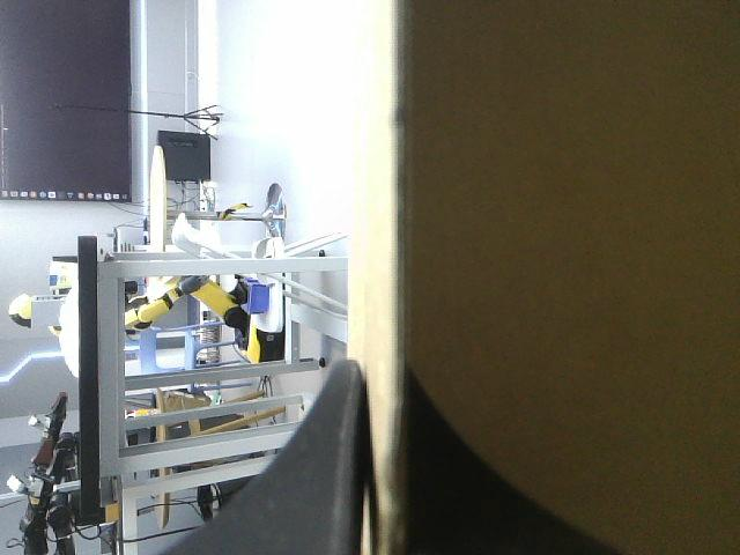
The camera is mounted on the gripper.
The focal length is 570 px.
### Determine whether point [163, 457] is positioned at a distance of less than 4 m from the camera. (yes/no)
Yes

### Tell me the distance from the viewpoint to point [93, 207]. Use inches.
157.8 in

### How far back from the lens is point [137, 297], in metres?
2.689 m

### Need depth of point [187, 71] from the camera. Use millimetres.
4267 mm

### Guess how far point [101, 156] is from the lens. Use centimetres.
400.7 cm

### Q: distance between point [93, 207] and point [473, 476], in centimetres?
438.3 cm

